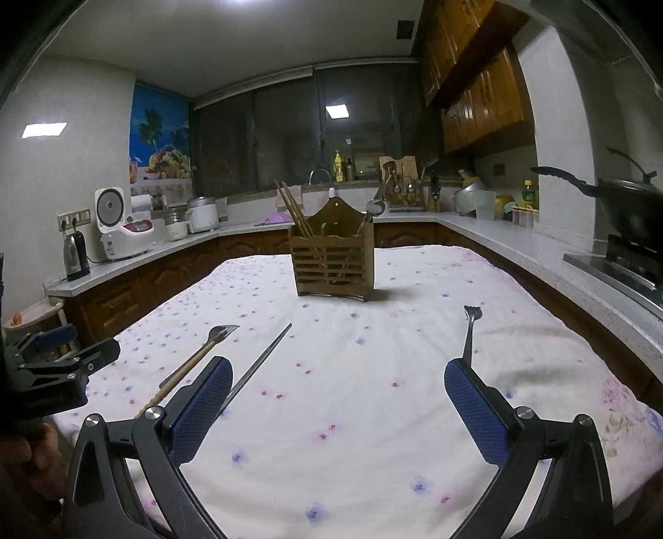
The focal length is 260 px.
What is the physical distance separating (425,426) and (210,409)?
0.18 meters

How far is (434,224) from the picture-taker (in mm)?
1376

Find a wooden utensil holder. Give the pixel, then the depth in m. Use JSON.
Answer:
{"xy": [334, 265], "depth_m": 0.458}

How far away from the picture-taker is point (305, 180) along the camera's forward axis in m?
2.07

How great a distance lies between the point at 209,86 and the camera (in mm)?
1693

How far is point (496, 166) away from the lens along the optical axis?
1408mm

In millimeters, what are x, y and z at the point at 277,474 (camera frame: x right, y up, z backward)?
(-45, -141, -149)

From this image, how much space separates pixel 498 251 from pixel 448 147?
149.6 cm

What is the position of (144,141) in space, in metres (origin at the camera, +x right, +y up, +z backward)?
(-1.590, 1.191, -1.411)

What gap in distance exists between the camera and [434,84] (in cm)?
127.9

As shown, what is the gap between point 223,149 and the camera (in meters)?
2.08

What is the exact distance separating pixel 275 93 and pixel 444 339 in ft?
8.31

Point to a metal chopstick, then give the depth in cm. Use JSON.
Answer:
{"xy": [258, 364], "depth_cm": 29.1}

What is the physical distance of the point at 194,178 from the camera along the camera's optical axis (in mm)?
2144

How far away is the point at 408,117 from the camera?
69.58 inches

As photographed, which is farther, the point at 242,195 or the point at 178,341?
the point at 242,195

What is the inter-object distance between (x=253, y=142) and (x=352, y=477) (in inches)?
99.16

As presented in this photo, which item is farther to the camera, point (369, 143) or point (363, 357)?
point (369, 143)

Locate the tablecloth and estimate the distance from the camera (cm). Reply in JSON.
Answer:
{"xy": [373, 415], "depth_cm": 20.5}

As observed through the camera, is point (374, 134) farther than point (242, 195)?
No
